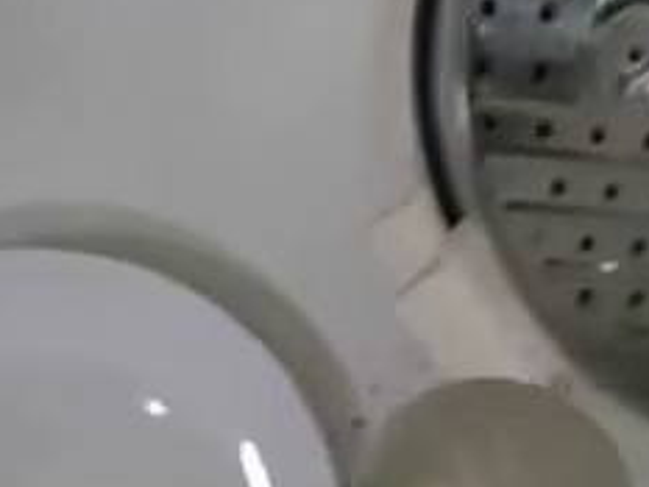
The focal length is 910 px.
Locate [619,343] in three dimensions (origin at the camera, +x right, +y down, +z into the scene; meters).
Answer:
(0.133, 0.045, 0.396)

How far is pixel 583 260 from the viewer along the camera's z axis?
1.277 feet

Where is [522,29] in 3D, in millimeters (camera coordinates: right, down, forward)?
(81, -87, 373)

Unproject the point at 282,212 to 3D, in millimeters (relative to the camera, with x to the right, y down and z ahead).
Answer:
(-21, -16, 515)

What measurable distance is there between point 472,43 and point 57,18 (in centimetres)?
23.0

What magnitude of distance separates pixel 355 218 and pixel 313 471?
14.6cm

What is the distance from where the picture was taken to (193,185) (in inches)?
19.99

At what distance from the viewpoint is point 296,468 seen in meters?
0.519

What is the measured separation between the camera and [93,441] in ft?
1.687

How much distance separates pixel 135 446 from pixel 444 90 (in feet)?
0.918

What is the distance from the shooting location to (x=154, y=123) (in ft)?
1.647

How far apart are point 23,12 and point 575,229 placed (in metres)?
0.296

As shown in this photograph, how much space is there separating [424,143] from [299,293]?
7.38 inches

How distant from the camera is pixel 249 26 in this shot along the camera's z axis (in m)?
0.502

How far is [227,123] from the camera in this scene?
1.660 ft

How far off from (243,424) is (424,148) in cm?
22.8

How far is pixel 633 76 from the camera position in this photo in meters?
0.380

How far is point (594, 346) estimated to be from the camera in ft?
1.296
